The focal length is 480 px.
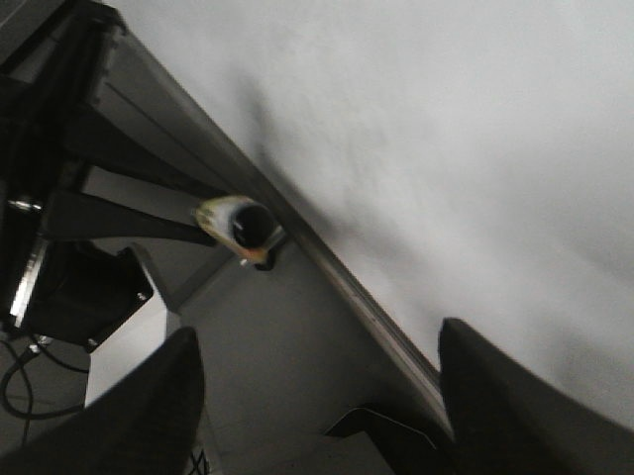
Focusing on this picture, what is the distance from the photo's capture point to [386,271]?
0.853 feet

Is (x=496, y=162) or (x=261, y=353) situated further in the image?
(x=261, y=353)

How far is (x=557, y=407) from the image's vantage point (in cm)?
7.6

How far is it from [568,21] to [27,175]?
0.210m

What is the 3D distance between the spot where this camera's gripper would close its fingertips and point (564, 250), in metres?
0.100

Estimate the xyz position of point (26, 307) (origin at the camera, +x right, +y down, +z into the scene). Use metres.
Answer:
(-0.144, 0.039, 0.239)

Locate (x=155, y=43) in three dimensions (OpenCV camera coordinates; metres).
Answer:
(-0.167, -0.185, 0.492)

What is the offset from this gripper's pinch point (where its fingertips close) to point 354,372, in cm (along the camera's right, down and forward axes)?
(7.9, 31.7, 104.8)

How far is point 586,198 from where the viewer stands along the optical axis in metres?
0.157

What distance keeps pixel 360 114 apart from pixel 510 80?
0.088 metres

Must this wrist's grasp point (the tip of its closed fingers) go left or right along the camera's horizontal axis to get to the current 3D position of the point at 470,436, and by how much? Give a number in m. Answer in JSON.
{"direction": "right", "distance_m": 0.028}

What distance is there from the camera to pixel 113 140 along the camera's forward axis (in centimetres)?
21.7

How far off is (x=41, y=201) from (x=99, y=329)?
347 mm

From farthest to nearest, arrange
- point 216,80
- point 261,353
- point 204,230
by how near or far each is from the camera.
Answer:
point 261,353
point 216,80
point 204,230

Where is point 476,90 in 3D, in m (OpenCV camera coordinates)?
(0.058, -0.051, 0.182)

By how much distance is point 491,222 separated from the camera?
0.627ft

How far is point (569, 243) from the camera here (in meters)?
0.166

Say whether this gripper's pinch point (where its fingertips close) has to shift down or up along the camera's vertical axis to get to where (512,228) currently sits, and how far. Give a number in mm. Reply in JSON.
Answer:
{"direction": "up", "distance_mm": 31}

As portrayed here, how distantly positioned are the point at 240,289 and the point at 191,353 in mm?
1380

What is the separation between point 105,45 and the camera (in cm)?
23.9

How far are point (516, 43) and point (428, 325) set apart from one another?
0.136 metres

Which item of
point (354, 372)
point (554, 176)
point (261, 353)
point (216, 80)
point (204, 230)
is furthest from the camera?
point (261, 353)

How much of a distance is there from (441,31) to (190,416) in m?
0.162

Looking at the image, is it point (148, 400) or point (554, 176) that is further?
point (554, 176)

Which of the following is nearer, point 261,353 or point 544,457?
point 544,457

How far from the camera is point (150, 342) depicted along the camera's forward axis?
0.500 m

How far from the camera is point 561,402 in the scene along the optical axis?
0.255ft
